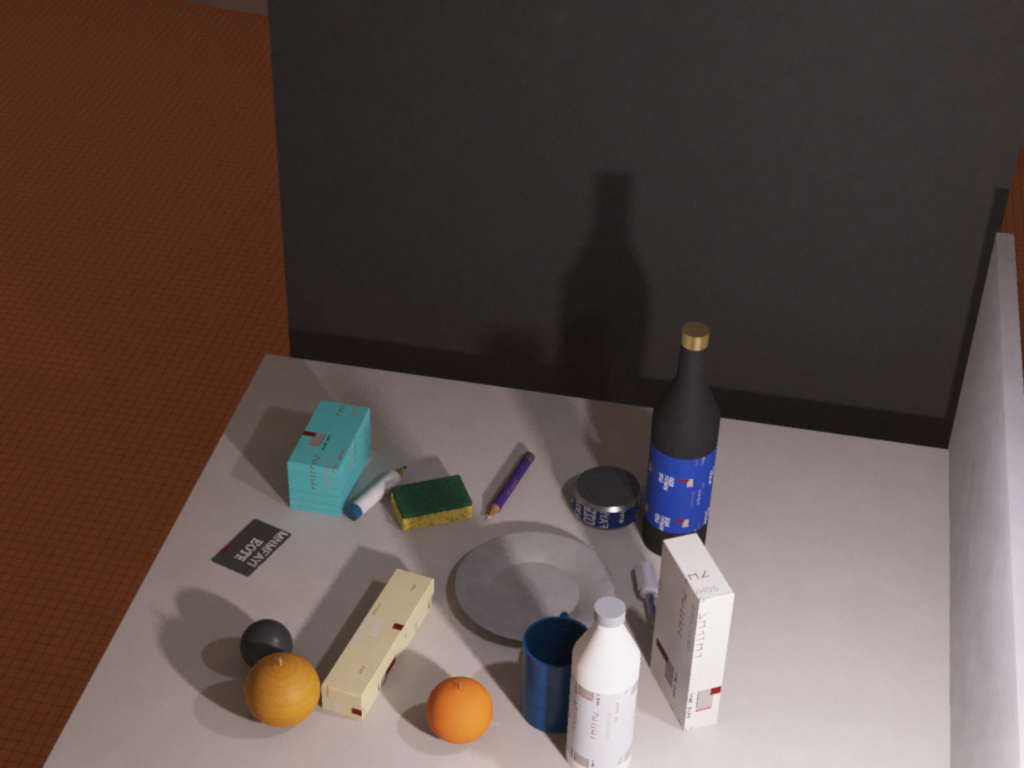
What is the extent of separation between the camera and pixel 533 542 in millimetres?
2026

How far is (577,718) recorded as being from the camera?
1723 millimetres

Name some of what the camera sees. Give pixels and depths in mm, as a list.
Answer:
- screwdriver (647, 587): 1957 mm
- box (691, 631): 1740 mm

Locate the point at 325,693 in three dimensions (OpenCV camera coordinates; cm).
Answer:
(-19.5, 32.3, 181.2)

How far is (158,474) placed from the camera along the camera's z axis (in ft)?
10.28

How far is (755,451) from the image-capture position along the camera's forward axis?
2193 millimetres

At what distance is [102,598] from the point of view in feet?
9.43

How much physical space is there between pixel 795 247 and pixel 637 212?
0.680 ft

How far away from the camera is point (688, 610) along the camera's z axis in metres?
1.74

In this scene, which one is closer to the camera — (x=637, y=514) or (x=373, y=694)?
(x=373, y=694)

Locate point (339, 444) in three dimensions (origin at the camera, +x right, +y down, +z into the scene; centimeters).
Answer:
(-20.6, 7.2, 206.8)

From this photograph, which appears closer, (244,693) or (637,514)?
(244,693)

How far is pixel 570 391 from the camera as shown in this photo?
2.43 m

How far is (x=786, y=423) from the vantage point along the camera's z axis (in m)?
2.39

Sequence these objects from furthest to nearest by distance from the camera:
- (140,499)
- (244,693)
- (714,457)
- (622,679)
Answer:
(140,499)
(714,457)
(244,693)
(622,679)

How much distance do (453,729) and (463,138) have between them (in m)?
0.81

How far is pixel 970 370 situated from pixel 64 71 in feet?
9.68

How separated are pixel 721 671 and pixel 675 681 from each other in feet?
0.19
